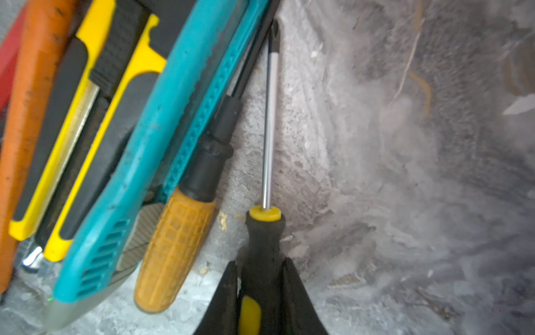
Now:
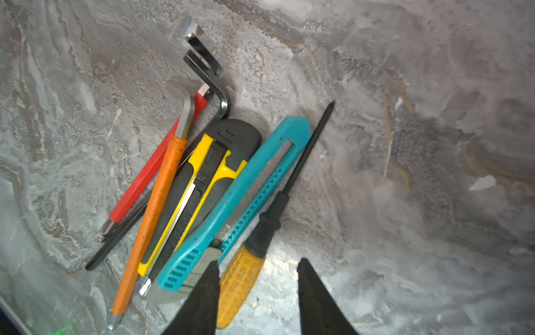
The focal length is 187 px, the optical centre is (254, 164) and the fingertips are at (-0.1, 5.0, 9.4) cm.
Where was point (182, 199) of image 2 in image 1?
[73, 111]
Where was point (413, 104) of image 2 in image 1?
out of view
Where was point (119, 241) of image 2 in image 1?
out of view
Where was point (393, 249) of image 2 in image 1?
[393, 195]
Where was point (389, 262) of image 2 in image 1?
[385, 210]
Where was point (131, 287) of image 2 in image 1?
[7, 258]
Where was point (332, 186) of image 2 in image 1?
[324, 103]
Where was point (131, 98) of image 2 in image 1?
out of view
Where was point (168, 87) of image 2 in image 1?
out of view
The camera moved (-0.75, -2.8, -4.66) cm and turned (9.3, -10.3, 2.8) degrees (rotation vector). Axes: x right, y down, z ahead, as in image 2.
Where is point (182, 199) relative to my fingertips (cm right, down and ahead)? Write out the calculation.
Match in image 1: (73, 111)
Lens distortion: small
Without the rotation = (73, 111) rotated by (-9.3, 10.3, -2.8) degrees = (131, 154)
Disparity in x = 131 − 182 = -51 px
Pixels from centre = 131 − 254 = -123 px
Depth = (focal length × move right − pixels from centre × move ahead) / disparity = (187 × (-0.75) − (-123) × (-4.66)) / (-51) = (-140.25 − 573.18) / (-51) = -713.43 / (-51) = 14.0 cm
Right of the camera = (x − centre x) × depth / focal length = (182 − 254) × 14.0 / 187 = -5.4 cm
Down from the camera = (y − centre y) × depth / focal length = (199 − 164) × 14.0 / 187 = 2.6 cm
From the fingertips = (right, down, depth) − fingertips = (-5.4, 2.6, 14.0) − (-0.1, 5.0, 9.4) = (-5.3, -2.4, 4.6) cm
Would the fingertips close on that exact spot? no
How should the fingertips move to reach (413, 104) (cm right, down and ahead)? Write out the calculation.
Match in image 1: out of view, so can't triangulate
Depth by eye ≈ 11.4 cm
Right of the camera ≈ 9.8 cm
Down from the camera ≈ -3.4 cm
From the fingertips = (right, down, depth) − fingertips = (9.8, -3.4, 11.4) − (-0.1, 5.0, 9.4) = (9.9, -8.4, 2.0) cm
Would the fingertips close on that exact spot? no
